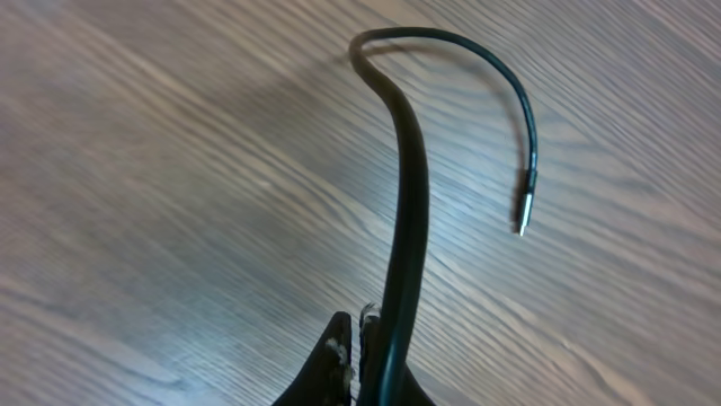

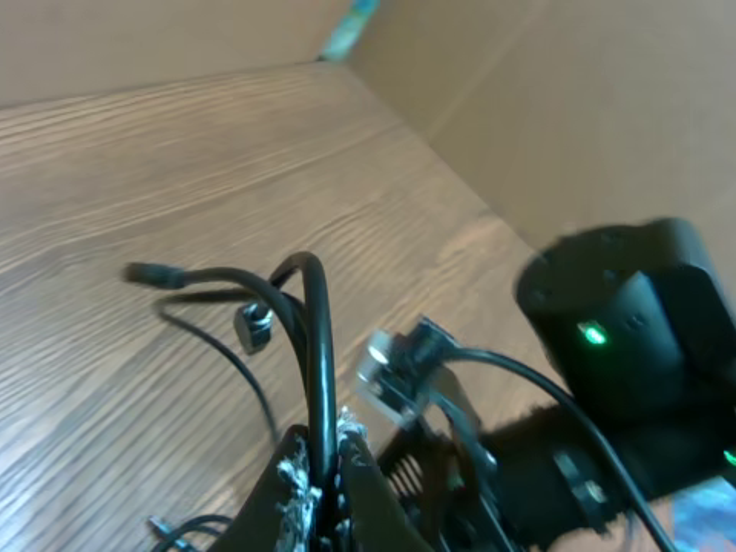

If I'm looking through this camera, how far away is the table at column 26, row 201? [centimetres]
About 38.4 centimeters
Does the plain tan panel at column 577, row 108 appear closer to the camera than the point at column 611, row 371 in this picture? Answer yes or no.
No
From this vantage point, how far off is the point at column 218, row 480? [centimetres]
About 34.5 centimeters
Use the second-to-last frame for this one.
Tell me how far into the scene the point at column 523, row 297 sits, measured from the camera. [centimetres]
About 24.5 centimeters
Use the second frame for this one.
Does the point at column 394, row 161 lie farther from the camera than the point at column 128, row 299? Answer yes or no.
Yes
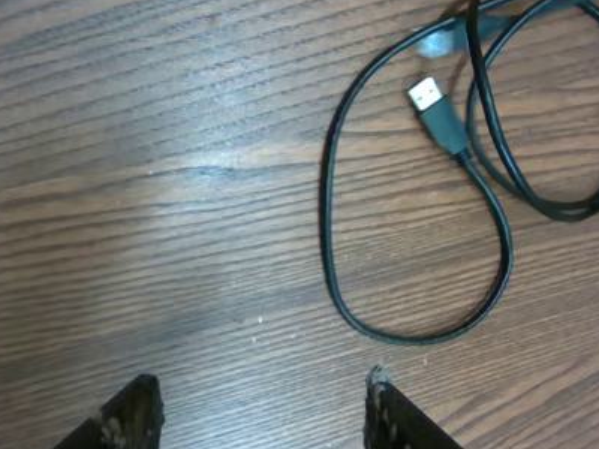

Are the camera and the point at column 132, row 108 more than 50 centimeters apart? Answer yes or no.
No
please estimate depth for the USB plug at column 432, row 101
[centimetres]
About 24.8 centimeters
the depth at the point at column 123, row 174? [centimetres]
About 21.0 centimeters
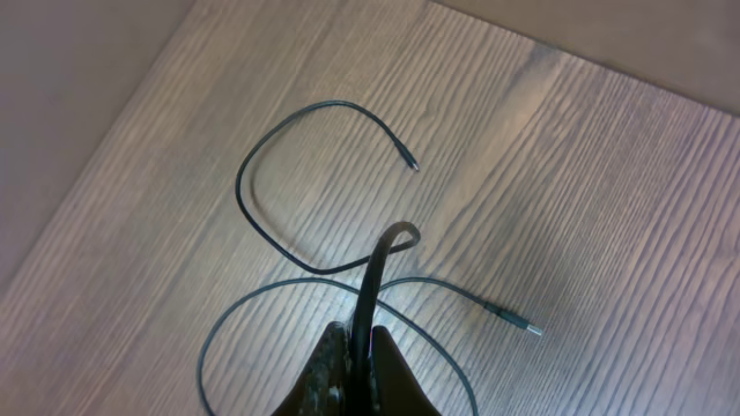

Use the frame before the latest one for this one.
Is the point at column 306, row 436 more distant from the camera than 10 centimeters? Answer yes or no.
Yes
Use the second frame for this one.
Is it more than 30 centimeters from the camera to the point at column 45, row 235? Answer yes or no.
Yes
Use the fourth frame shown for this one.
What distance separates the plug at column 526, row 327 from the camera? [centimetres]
About 32.5 centimeters
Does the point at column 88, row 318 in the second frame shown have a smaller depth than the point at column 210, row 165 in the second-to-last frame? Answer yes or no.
No
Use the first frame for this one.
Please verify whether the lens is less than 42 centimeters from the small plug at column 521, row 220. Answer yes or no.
Yes
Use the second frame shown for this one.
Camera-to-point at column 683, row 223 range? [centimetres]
About 20.6 centimeters
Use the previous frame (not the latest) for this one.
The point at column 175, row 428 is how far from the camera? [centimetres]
About 22.7 centimeters
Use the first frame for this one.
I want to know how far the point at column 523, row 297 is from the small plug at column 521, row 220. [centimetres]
About 5.2 centimeters
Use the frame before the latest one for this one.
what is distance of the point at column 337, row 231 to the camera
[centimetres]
About 24.4 centimeters
